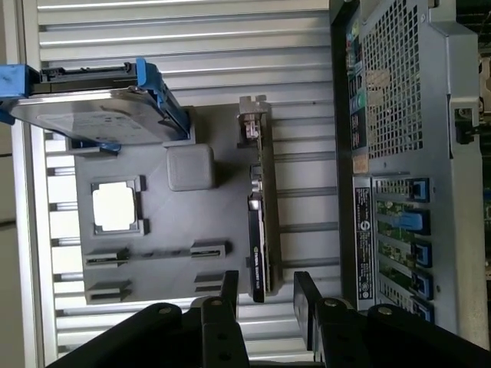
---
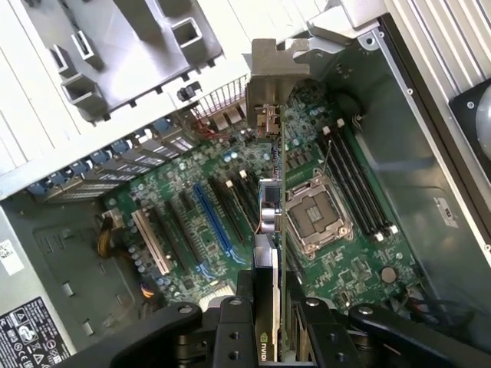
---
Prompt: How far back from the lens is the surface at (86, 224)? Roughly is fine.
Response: 337 mm

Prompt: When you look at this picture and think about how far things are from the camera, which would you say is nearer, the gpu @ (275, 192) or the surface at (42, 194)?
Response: the gpu @ (275, 192)

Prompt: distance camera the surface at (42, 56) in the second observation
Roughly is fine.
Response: 397 mm

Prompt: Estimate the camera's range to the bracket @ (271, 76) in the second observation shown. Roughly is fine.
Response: 128 mm

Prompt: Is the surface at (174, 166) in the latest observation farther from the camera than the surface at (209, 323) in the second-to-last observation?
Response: yes

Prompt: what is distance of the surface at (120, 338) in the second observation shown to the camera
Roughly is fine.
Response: 89 mm

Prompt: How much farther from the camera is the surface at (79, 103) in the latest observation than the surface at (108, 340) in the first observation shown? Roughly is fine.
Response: 275 mm

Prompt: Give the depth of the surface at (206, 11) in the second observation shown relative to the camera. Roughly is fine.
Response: 401 mm

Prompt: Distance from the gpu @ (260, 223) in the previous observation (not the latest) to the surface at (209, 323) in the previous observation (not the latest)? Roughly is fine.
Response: 161 mm

